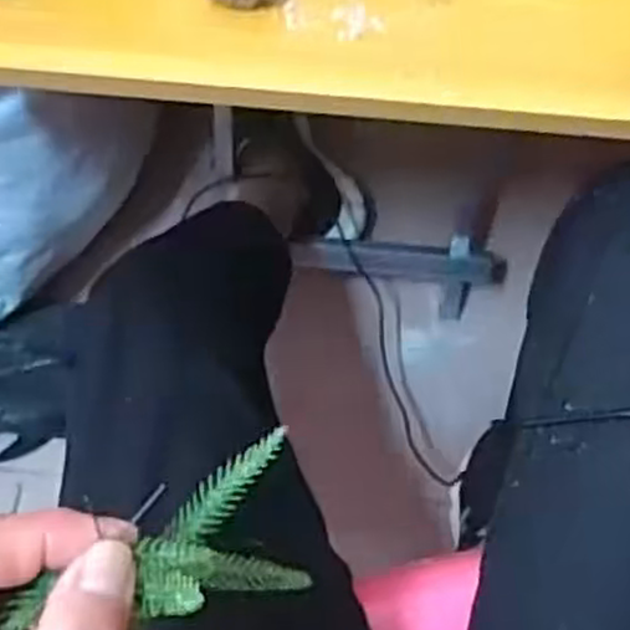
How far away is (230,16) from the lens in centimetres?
43.8

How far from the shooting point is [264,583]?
0.318 meters

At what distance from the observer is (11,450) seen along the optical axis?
0.852 metres

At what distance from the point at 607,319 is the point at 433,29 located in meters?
0.170

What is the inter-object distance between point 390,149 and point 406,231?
0.092 m

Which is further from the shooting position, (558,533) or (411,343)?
(411,343)

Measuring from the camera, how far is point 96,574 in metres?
0.220

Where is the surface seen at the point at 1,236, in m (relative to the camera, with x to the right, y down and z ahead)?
(-0.263, -0.066, 0.767)

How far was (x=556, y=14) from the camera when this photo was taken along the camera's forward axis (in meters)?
0.438

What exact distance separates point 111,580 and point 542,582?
269mm

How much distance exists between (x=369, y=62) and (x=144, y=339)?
7.47 inches

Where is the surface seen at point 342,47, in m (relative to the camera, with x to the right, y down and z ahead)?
(0.013, -0.128, 0.429)

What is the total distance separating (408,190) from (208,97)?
569mm

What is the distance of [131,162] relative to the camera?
833 mm

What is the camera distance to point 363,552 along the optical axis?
86.0 cm

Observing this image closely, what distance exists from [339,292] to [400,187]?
158mm

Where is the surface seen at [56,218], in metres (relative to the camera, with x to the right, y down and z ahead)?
(-0.222, -0.084, 0.783)

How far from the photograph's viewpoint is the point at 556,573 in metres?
0.424

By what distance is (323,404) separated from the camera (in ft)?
2.891
